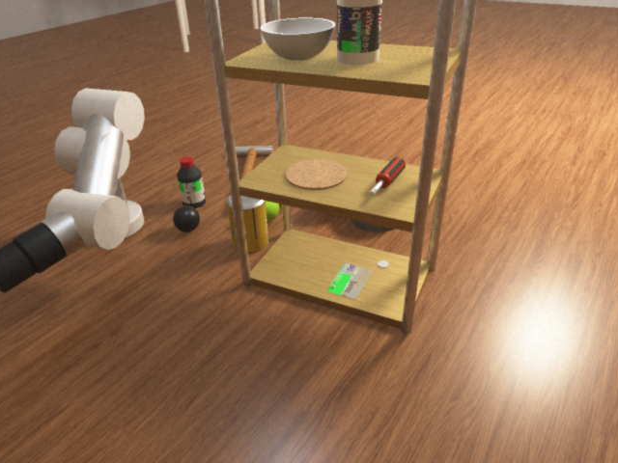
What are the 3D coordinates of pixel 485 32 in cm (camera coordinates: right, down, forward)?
(86.4, -98.1, 241.2)

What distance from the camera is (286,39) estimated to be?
0.627 metres

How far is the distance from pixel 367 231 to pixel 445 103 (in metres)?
0.807

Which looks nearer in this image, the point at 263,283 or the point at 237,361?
the point at 237,361

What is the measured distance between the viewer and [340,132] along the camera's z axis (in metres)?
1.447

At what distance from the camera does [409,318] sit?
0.755 m

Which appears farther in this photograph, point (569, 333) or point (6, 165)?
point (6, 165)

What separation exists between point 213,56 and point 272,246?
407mm

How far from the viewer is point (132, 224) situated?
1.013m

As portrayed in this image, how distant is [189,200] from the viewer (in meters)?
1.094

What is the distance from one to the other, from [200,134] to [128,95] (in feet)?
1.700

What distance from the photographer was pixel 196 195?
1.092 metres

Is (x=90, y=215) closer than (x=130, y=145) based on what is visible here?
Yes

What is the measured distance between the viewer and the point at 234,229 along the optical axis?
0.936 metres

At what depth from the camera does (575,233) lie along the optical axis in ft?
3.249

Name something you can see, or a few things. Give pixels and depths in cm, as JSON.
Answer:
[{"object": "bottle", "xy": [190, 183], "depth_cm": 107.1}, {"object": "ball", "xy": [186, 219], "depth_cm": 99.3}, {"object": "coaster", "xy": [316, 175], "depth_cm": 78.2}, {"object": "bowl", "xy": [297, 42], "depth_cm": 62.9}]

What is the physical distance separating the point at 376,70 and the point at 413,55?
0.287 ft

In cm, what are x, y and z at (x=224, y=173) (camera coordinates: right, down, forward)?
(-22.1, -15.2, 125.1)
